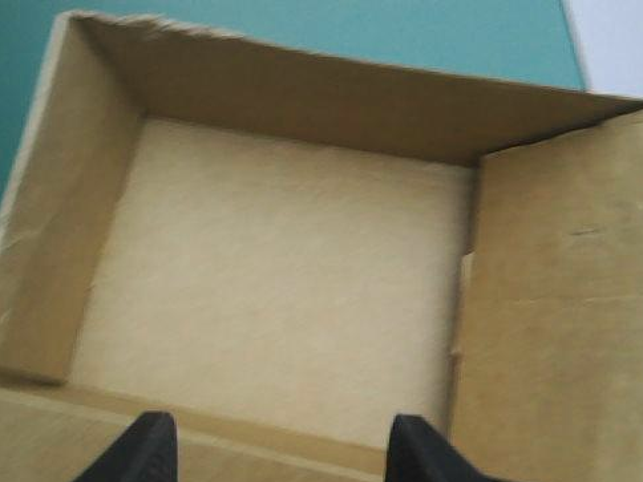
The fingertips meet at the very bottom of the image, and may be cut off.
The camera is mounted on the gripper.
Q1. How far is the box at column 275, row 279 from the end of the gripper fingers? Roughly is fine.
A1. 269mm

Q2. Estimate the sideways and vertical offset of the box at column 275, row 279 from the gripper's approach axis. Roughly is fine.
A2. 1mm left, 60mm down

